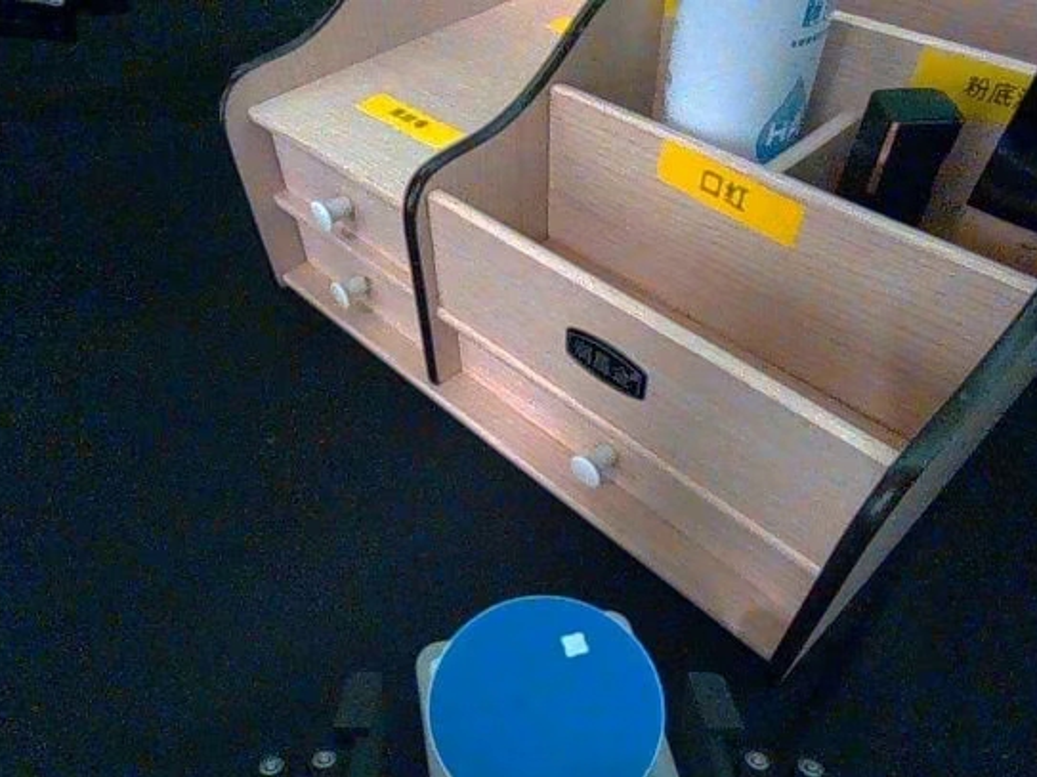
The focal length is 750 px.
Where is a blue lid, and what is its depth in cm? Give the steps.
Position in the image: (545, 701)
Opposite edges: (428, 713), (663, 713)
Size in pixels = 663 - 428 = 235 px
Actual size ≈ 5.2 cm
Distance = focal length · actual size / size in pixels = 750 · 5.2 / 235 = 16.6 cm
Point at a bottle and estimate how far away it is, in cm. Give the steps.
Position in the image: (743, 56)
Opposite edges: (671, 52), (812, 85)
Size in pixels = √((812 - 671)² + (85 - 52)²) = 145 px
Actual size ≈ 4.2 cm
Distance = focal length · actual size / size in pixels = 750 · 4.2 / 145 = 21.7 cm
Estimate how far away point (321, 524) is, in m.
0.271
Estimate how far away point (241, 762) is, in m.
0.219
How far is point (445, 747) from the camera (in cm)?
16.0
